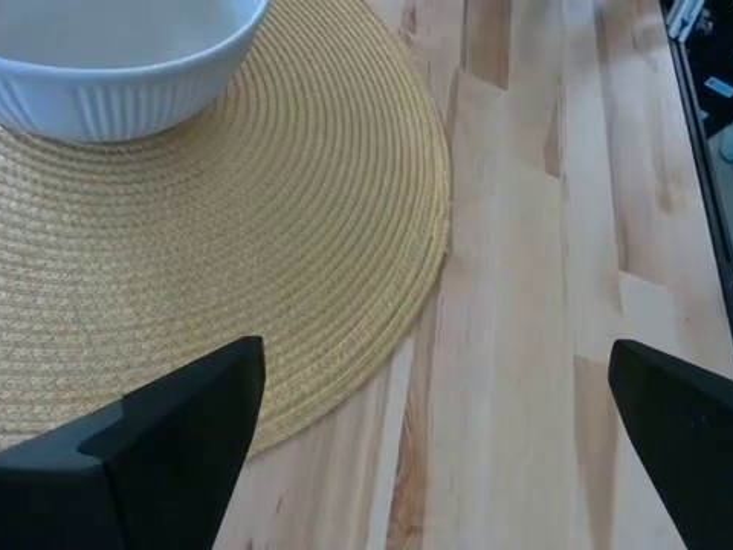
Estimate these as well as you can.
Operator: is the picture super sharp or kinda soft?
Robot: a bit soft
Operator: What's the distance between the mat at (322, 291) and the surface at (329, 442)?
Robot: I get 6.9 cm.
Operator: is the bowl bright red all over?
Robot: no, it's white
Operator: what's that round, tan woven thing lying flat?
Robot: it's a woven placemat.
Operator: the surface at (60, 309) further than 10 cm from cam
(yes/no)
Robot: Yes
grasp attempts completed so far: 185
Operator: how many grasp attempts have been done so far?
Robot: 185 grasp attempts have been done so far.
Operator: which one closer to camera, the surface at (329, 442) or the surface at (468, 376)?
Robot: That's the surface at (329, 442).
Operator: Depth to the mat at (322, 291), please.
Robot: About 23.6 cm from the camera.
